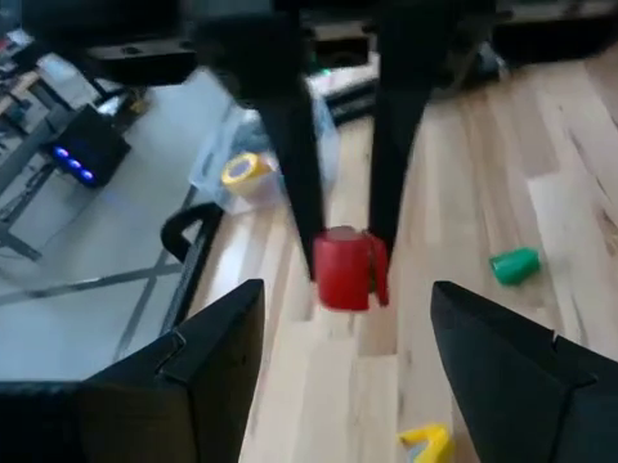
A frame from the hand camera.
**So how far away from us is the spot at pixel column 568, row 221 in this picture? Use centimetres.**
roughly 37.0 centimetres

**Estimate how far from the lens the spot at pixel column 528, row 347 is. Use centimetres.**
roughly 6.9 centimetres

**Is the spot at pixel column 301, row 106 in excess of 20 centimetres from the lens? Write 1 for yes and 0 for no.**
0

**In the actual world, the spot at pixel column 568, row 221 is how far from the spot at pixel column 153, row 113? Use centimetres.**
roughly 414.2 centimetres

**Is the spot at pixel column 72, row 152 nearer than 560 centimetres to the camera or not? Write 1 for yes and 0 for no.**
1

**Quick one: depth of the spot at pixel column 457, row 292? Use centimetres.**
roughly 9.6 centimetres

